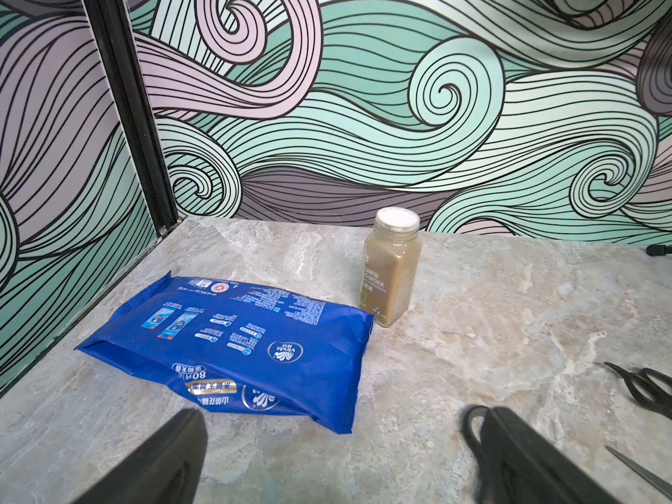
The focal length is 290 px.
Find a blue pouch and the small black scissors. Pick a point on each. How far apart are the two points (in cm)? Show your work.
Blue pouch: pixel (252, 348), depth ≈ 22.9 cm
Small black scissors: pixel (653, 399), depth ≈ 24.8 cm
Offset in the image plane ≈ 34.0 cm
Depth offset = 24.8 − 22.9 = 1.9 cm
Total distance = √(offset in the image plane² + depth offset²) = √(34.0² + 1.9²) = 34.1 cm
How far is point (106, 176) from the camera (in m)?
0.381
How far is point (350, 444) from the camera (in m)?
0.210
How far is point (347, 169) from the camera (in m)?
0.470
